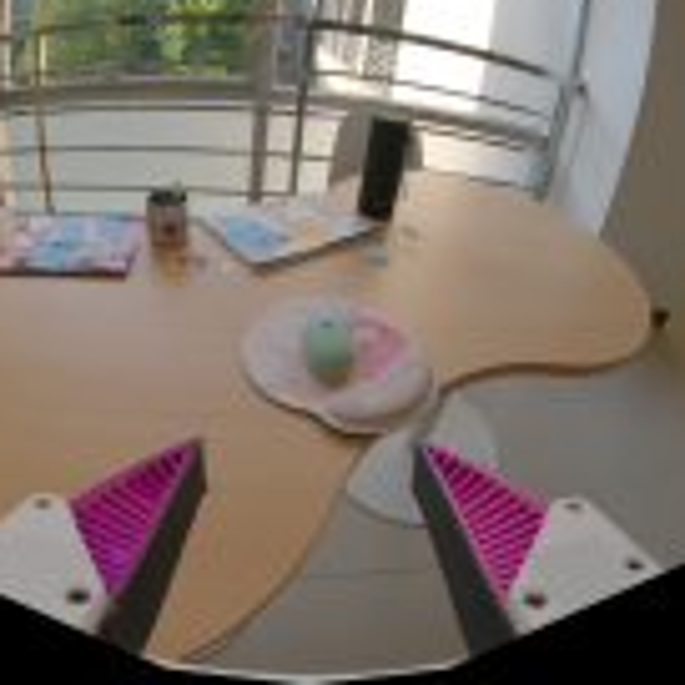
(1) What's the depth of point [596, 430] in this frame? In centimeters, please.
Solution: Approx. 151.0 centimetres
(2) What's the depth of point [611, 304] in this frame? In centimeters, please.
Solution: Approx. 77.1 centimetres
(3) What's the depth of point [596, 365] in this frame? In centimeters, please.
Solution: Approx. 62.4 centimetres
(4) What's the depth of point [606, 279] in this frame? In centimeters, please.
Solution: Approx. 85.3 centimetres
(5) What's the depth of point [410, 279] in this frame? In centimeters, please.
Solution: Approx. 72.4 centimetres
